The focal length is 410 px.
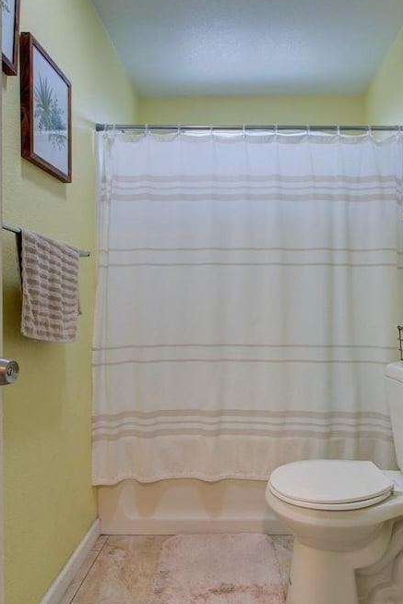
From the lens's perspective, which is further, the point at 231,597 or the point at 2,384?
the point at 231,597

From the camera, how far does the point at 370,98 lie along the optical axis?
2.39 m

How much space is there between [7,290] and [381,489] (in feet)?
4.34

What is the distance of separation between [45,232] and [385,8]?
175cm

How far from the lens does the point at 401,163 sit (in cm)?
186

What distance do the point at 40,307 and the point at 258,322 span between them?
96cm

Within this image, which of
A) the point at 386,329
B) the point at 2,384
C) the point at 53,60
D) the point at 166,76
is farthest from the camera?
the point at 166,76

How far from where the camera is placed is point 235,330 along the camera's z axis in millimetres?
1907

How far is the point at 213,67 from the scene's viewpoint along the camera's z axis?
2.27 meters

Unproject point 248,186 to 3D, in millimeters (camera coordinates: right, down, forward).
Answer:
(222, -538, 1903)

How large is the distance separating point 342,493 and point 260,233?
112cm

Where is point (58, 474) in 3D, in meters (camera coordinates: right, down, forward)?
(-0.52, 0.63, 1.57)

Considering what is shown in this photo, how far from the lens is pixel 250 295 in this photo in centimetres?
191

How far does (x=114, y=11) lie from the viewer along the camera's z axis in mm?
1883

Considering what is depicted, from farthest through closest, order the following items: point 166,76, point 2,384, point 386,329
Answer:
point 166,76 > point 386,329 > point 2,384

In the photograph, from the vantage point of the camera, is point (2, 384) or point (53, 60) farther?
point (53, 60)

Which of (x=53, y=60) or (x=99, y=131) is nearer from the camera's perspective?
(x=53, y=60)

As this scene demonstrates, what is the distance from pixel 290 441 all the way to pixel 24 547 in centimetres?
111

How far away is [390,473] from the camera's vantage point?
1488mm

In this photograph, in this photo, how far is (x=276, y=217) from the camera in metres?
1.88

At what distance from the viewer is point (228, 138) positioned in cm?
192

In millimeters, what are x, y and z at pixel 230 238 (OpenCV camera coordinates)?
(137, -294, 1909)

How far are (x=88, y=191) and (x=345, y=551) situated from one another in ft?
5.59
